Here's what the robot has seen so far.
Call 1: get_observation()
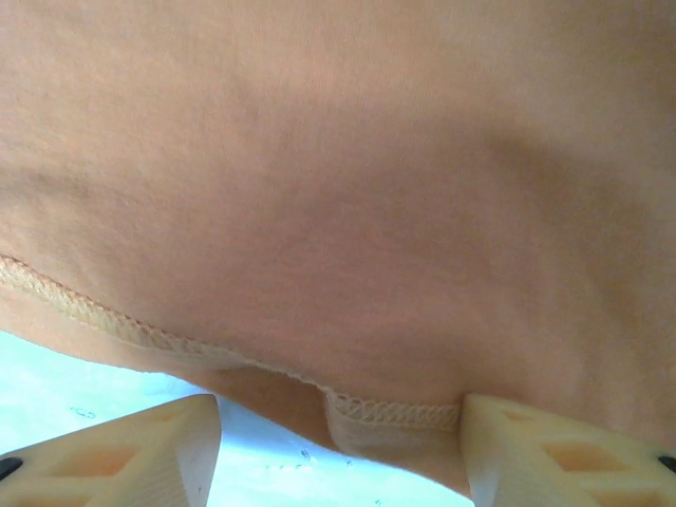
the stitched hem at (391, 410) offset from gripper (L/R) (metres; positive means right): +0.011
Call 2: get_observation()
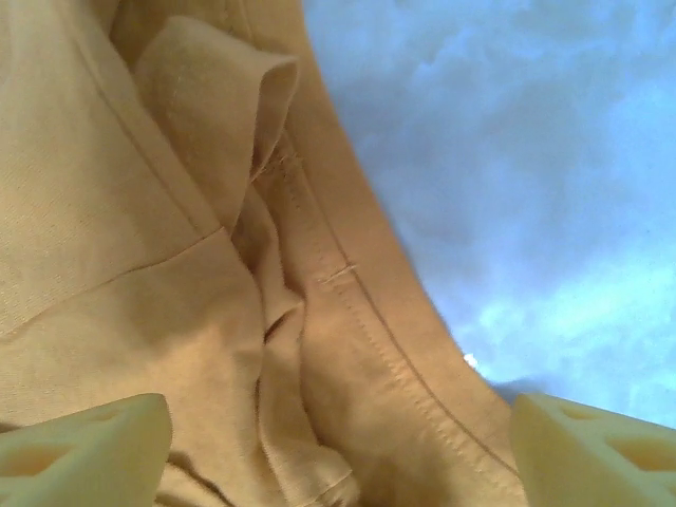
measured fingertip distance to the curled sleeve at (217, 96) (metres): 0.083
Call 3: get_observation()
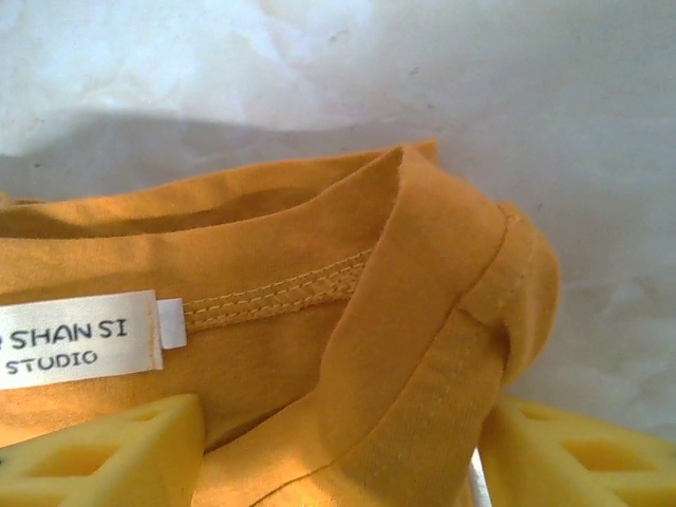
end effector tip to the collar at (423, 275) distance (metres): 0.038
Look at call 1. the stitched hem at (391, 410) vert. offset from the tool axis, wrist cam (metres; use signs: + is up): +0.003
